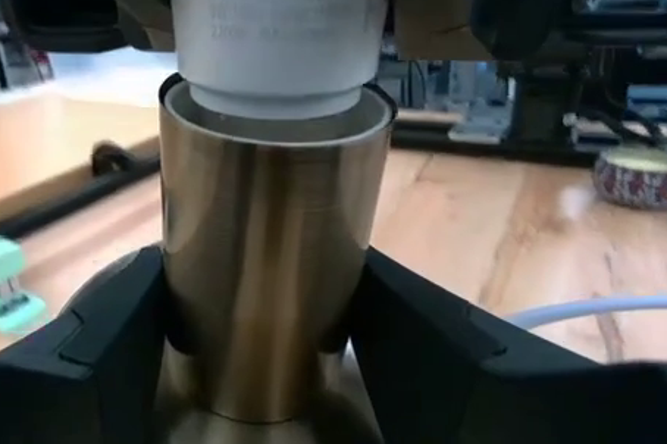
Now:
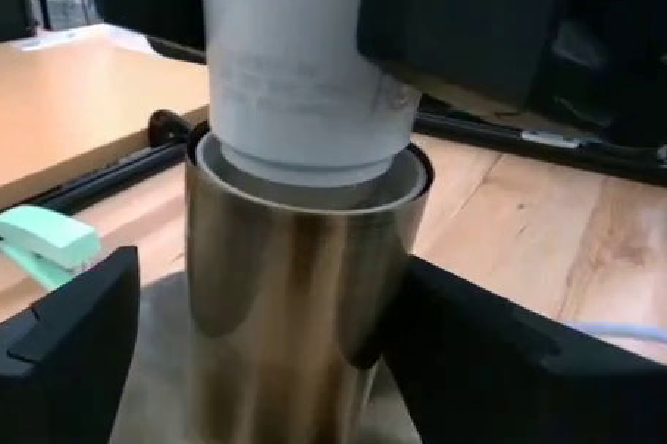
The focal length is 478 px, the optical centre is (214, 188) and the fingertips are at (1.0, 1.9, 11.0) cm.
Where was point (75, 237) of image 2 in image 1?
out of view
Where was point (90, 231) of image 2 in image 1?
[15, 249]
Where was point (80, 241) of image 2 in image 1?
[3, 258]
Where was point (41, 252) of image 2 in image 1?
out of view
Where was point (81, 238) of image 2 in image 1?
[4, 256]
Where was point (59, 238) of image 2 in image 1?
out of view
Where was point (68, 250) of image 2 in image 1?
out of view
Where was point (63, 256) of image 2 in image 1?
out of view
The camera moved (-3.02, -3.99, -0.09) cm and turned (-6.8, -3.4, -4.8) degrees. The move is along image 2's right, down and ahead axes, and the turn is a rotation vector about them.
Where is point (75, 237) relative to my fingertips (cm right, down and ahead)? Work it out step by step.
In image 1: out of view, so can't triangulate
Depth ≈ 32.5 cm
Right of the camera = (x - centre x) · depth / focal length = (75 - 214) · 32.5 / 478 = -9.5 cm
Down from the camera = (y - centre y) · depth / focal length = (237 - 188) · 32.5 / 478 = 3.3 cm
From the fingertips = (right, down, depth) - fingertips = (-9.5, 3.3, 32.5) - (1.0, 1.9, 11.0) = (-10.5, 1.4, 21.5) cm
Between the fingers? no
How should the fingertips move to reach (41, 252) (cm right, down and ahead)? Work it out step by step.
In image 1: out of view, so can't triangulate
Depth ≈ 34.0 cm
Right of the camera = (x - centre x) · depth / focal length = (41 - 214) · 34.0 / 478 = -12.3 cm
Down from the camera = (y - centre y) · depth / focal length = (252 - 188) · 34.0 / 478 = 4.6 cm
From the fingertips = (right, down, depth) - fingertips = (-12.3, 4.6, 34.0) - (1.0, 1.9, 11.0) = (-13.3, 2.7, 23.0) cm
Between the fingers? no
